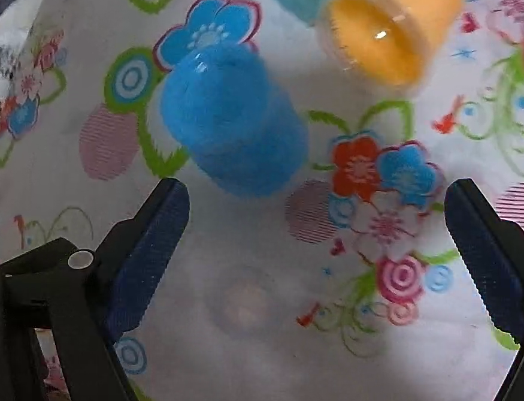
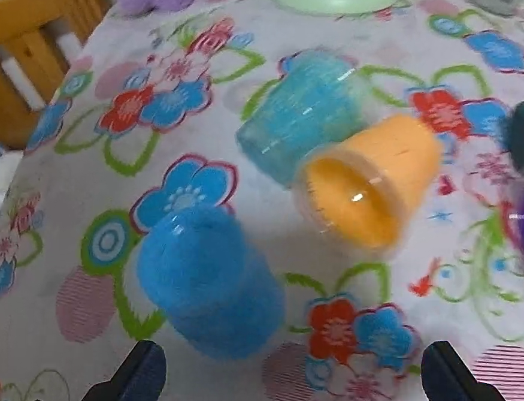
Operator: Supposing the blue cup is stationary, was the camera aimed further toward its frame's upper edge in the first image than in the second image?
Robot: no
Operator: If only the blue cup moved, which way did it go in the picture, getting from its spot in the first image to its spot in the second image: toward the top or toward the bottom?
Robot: toward the bottom
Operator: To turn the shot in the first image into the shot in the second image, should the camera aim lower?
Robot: no
